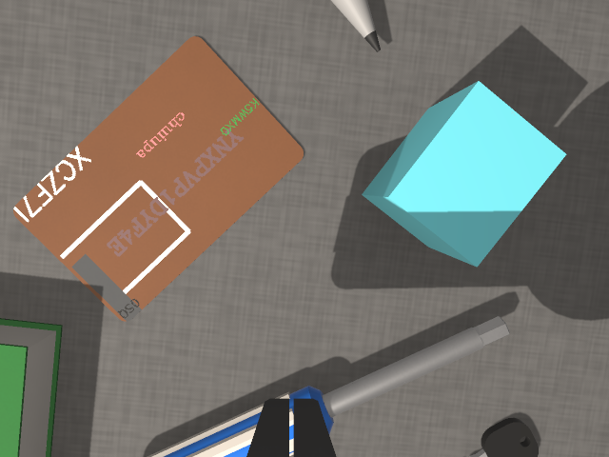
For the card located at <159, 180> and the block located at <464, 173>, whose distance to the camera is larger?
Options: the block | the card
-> the card
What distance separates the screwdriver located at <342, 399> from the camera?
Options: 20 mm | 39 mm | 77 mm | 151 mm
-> 151 mm
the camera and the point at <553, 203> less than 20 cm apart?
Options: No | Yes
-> Yes
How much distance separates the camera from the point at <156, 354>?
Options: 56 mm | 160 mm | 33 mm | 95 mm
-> 160 mm
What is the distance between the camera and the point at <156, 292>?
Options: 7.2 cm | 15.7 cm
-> 15.7 cm
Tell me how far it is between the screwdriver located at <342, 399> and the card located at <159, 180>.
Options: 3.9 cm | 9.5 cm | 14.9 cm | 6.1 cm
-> 9.5 cm
